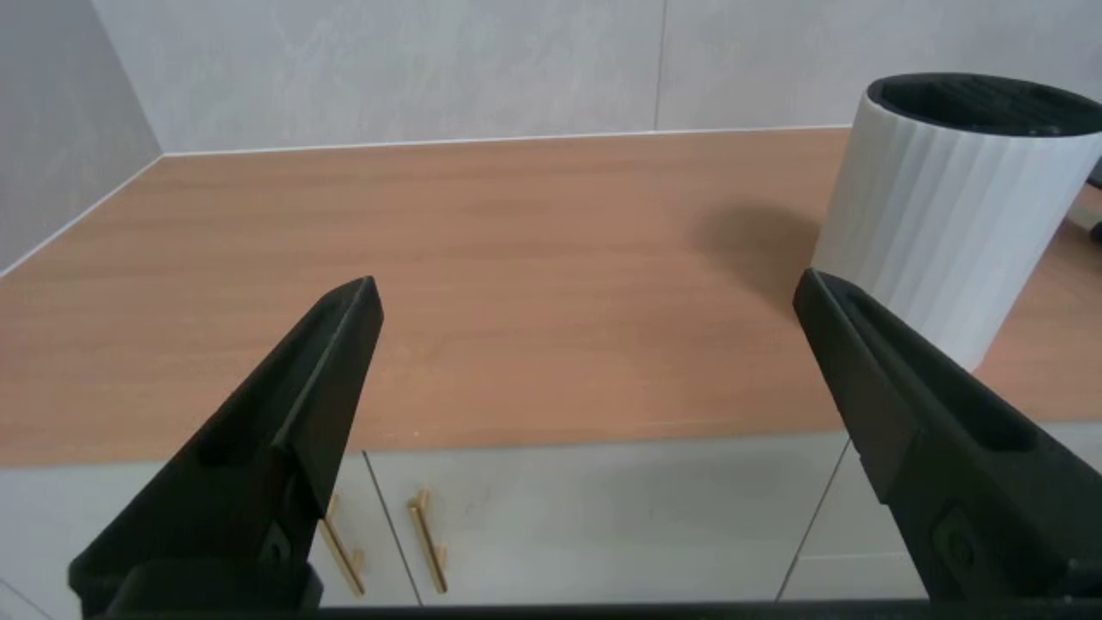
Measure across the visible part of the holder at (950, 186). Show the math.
True size ≈ 15.4 cm
Edge pixels: (853, 130), (1048, 244)
Size in pixels = √((1048 - 853)² + (244 - 130)²) = 226 px
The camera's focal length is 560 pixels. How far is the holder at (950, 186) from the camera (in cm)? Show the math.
Depth = focal length × true size / size in pixels = 560 × 15.4 / 226 = 38.2 cm
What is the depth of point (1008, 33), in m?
0.84
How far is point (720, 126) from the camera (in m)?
0.91
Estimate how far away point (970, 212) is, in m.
0.37
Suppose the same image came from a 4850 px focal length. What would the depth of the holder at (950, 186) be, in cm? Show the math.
Depth = focal length × true size / size in pixels = 4850 × 15.4 / 226 = 330.5 cm
